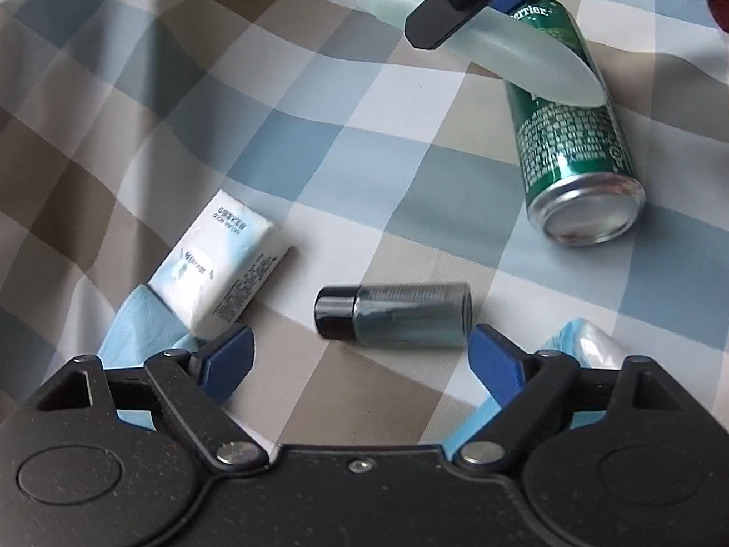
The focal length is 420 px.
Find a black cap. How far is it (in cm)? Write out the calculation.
Location: (335, 302)
Edge pixels: (334, 339), (337, 286)
Size in the image = sqrt((337 - 334)^2 + (339 - 286)^2) = 53 px
Actual size: about 2.5 cm
Depth = focal length * actual size / size in the image = 420 * 2.5 / 53 = 19.8 cm
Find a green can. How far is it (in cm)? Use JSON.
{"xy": [585, 196], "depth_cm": 14.4}
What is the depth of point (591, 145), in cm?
14.5
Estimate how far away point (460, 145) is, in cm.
22.7
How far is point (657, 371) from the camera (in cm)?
7.6
